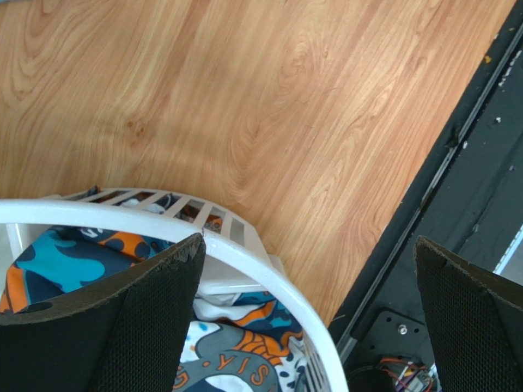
Straight-line range from the fingertips to the laundry basket at [122, 214]: 11 centimeters.
Straight-line range from the fingertips to the patterned cloth at [72, 254]: 16 centimeters.
